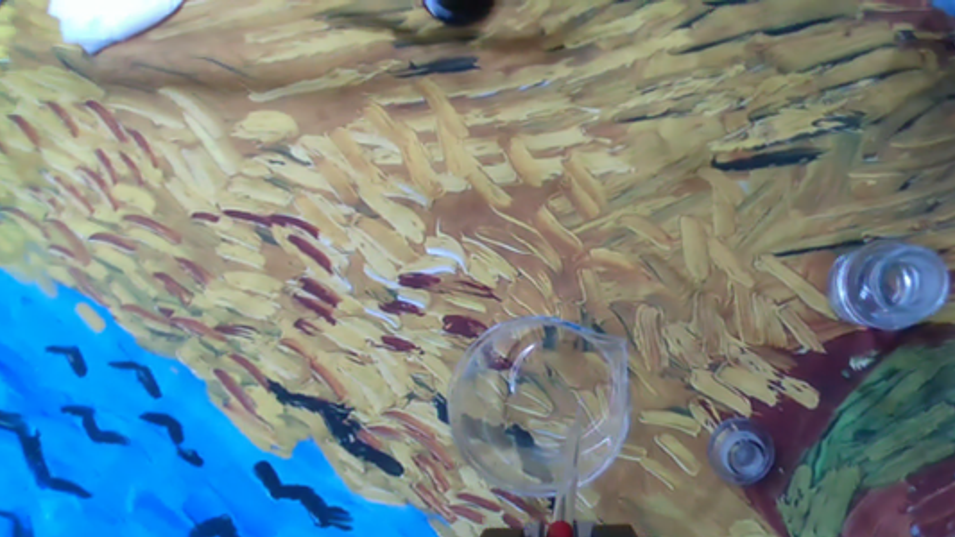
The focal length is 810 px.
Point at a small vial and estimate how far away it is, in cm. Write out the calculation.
Location: (744, 451)
Edges: (716, 427), (764, 475)
Apparent span = √((764 − 716)² + (475 − 427)²) = 68 px
Real span ≈ 3.9 cm
Distance = focal length × real span ÷ apparent span = 810 × 3.9 ÷ 68 = 46.5 cm
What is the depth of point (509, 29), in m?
0.480
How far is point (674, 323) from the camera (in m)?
0.476
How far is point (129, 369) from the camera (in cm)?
49.8
